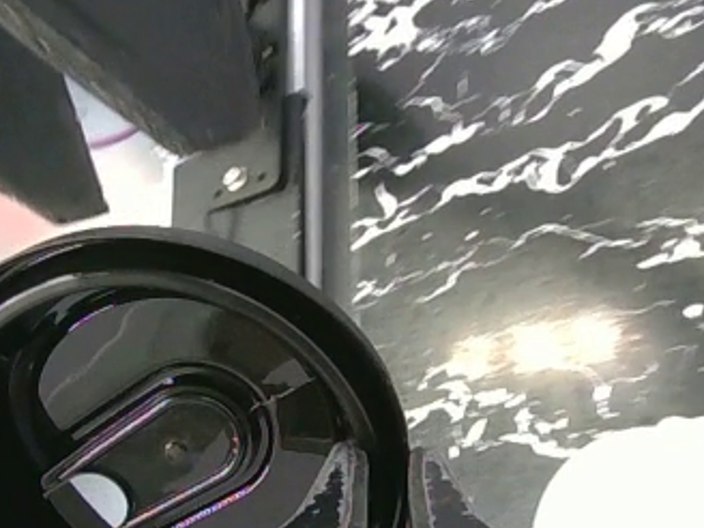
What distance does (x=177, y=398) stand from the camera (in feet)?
0.504

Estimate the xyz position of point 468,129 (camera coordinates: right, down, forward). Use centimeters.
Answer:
(6.9, -7.7, 49.9)

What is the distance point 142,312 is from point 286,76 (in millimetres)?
465

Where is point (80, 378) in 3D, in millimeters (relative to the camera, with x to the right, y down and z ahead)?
(-50, 21, 156)

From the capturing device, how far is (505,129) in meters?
0.483

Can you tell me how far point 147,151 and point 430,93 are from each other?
0.840 feet

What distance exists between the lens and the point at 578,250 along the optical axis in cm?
43.2

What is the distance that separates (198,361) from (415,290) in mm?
341

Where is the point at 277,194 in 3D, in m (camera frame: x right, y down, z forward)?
(-0.049, -0.045, 0.575)

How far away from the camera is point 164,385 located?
6.06 inches

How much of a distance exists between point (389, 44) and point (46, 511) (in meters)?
0.448

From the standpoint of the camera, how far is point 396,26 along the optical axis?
55.8 centimetres

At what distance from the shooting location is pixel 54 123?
20.1 centimetres

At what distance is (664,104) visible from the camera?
429 mm

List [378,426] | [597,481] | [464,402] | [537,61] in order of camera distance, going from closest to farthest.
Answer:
[378,426], [597,481], [464,402], [537,61]

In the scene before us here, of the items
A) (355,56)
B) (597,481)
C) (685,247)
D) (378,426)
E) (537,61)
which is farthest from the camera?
(355,56)

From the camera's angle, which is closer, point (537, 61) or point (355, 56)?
point (537, 61)

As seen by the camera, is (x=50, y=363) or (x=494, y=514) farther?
(x=494, y=514)

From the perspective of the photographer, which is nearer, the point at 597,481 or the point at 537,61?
the point at 597,481

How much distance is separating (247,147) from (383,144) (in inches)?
4.31

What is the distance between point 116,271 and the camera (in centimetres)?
13.8

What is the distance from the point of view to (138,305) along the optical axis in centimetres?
14.8

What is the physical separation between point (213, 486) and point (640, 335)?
0.293m
